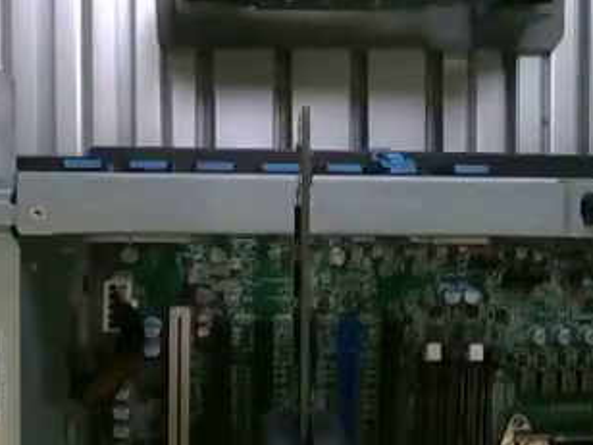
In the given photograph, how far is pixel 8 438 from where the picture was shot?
0.21m

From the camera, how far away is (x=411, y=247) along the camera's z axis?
378mm

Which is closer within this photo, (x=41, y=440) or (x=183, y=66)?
(x=41, y=440)

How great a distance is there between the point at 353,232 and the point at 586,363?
226mm

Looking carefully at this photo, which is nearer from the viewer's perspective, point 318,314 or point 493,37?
point 318,314

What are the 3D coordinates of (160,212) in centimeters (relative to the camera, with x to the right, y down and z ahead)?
(-3.8, -0.3, 21.0)

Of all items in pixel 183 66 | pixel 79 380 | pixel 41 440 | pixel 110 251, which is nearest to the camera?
pixel 41 440

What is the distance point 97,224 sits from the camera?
0.21m

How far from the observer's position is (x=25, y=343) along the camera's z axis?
22.0 cm

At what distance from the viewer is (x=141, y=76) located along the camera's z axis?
377 millimetres

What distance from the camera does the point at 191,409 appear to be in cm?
36.0

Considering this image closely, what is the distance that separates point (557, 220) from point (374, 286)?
0.16m

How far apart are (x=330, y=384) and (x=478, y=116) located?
159 mm

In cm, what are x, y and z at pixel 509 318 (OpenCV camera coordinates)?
(10.5, 4.8, 38.4)

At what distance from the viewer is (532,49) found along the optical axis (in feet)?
1.32

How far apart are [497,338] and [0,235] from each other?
258mm

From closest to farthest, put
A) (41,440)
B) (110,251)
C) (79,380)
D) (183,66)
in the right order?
(41,440) < (79,380) < (110,251) < (183,66)

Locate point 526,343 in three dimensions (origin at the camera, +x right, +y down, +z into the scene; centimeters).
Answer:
(11.4, 6.0, 38.6)

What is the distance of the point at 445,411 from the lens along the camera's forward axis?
37.8 cm

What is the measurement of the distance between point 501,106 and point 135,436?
0.25 m

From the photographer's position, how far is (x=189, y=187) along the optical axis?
0.21 metres

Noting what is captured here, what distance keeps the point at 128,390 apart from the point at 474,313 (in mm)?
173
